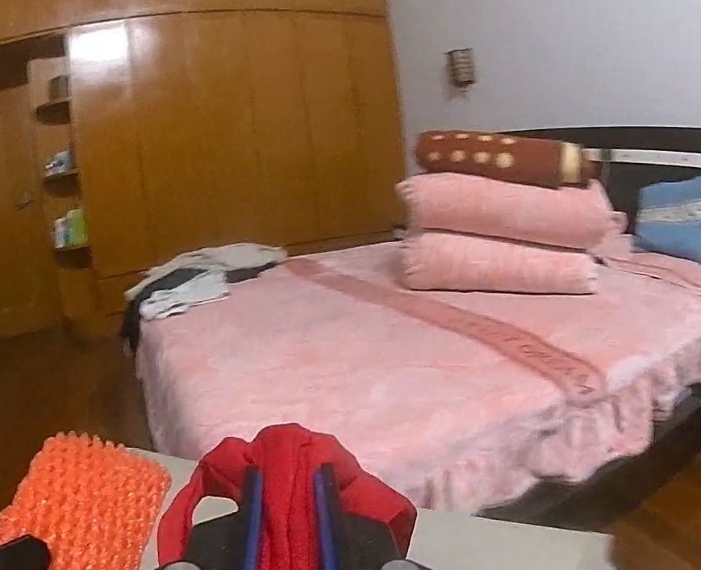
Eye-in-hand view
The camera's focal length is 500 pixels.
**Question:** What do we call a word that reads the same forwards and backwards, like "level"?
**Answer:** A word like that is called a palindrome.

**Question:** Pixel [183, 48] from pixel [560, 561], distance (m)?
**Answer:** 3.36 m

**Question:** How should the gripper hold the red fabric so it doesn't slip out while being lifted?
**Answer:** Pinch a thick fold firmly

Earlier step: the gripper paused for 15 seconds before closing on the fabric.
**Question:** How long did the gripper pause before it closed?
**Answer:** 15 seconds

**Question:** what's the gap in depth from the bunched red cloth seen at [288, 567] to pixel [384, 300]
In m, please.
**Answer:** 1.33 m

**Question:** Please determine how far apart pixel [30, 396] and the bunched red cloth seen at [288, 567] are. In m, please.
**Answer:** 2.57 m

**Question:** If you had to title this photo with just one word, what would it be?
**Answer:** Bedroom

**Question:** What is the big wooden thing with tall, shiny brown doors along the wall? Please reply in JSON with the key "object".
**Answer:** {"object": "wardrobe"}

